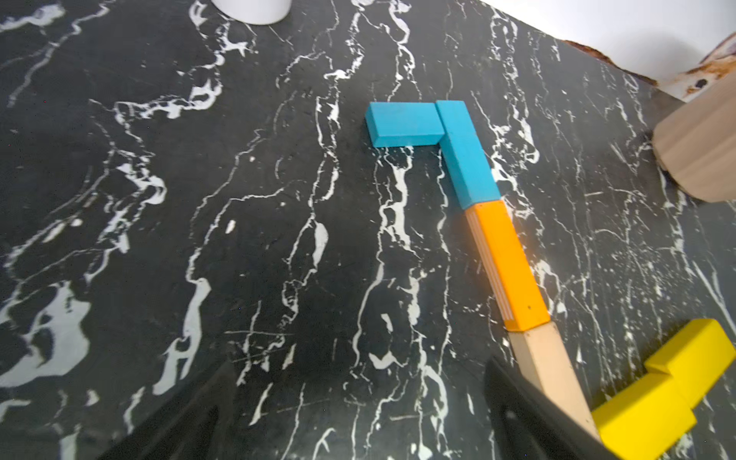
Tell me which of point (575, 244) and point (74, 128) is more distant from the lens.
Point (575, 244) is deeper.
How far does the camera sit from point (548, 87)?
That's 302 millimeters.
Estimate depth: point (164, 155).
It's roughly 160 millimeters from the lens.
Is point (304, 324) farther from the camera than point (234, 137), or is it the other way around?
Probably point (234, 137).
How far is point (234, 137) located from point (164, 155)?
42 millimeters or so.
